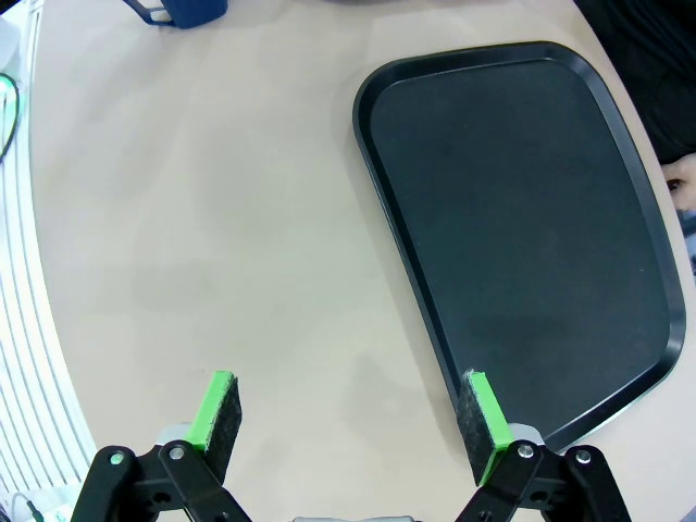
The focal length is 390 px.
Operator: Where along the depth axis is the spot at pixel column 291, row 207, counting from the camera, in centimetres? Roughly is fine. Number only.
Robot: 28
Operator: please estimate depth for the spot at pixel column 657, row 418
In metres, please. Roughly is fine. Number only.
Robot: 0.29
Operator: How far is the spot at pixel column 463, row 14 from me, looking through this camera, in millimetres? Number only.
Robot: 310
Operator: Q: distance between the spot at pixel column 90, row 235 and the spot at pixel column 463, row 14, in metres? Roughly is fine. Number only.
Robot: 0.39
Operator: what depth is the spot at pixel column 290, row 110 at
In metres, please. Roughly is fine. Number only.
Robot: 0.29
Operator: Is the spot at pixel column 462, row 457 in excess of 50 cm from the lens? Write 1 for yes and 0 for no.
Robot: 0
